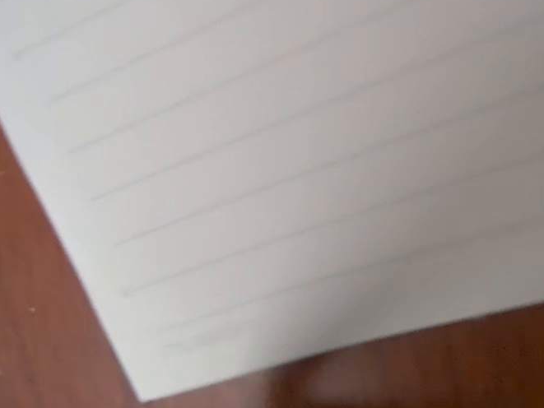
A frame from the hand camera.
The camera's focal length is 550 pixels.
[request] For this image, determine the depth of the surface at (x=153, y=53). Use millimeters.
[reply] 86 millimeters
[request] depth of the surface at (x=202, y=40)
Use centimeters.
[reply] 8.2 centimeters
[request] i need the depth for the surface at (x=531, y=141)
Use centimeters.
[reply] 6.7 centimeters
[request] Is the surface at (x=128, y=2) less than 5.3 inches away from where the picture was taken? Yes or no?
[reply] yes
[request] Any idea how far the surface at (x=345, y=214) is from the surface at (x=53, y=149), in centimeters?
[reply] 5.1 centimeters
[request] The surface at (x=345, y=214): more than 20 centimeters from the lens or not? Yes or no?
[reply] no
